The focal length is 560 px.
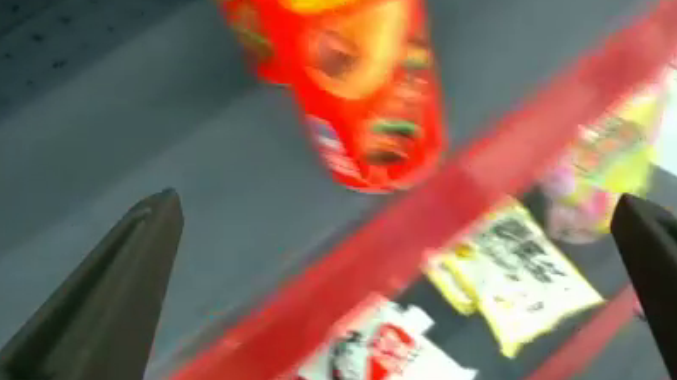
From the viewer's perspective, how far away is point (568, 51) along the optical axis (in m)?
0.302

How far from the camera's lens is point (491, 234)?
0.697m

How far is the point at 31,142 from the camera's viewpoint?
0.419 metres

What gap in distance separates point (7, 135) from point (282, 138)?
239 mm

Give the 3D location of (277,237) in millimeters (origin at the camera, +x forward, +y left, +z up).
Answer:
(286, 31, -25)

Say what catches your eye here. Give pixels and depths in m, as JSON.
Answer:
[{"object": "red can", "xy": [326, 48], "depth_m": 0.232}]

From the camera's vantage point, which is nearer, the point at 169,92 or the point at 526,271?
the point at 169,92

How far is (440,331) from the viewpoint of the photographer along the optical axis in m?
0.661

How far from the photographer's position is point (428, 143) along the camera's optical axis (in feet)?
0.899

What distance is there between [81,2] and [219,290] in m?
0.286

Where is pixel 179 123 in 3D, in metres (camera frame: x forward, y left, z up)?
(0.377, 0.104, 0.043)

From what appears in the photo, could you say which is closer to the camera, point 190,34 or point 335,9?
point 335,9

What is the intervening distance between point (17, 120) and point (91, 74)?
0.066 metres

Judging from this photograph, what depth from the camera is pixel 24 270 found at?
1.088 feet

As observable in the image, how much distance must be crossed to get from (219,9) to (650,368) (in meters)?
0.916

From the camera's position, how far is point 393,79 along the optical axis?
243mm

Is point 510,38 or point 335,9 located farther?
point 510,38

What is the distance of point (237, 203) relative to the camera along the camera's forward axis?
311 millimetres
